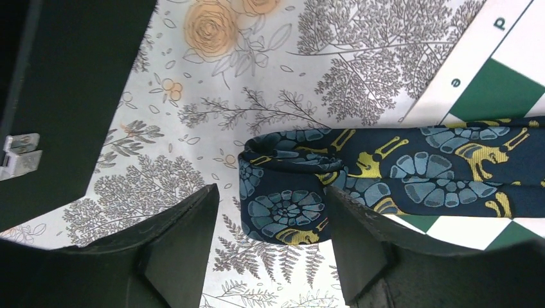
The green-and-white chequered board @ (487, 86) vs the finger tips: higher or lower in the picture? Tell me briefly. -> The green-and-white chequered board @ (487, 86) is higher in the picture.
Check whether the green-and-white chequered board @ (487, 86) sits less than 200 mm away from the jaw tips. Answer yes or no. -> yes
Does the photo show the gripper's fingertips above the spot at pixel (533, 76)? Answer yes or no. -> no
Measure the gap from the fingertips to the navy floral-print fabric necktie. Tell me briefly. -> roughly 118 mm
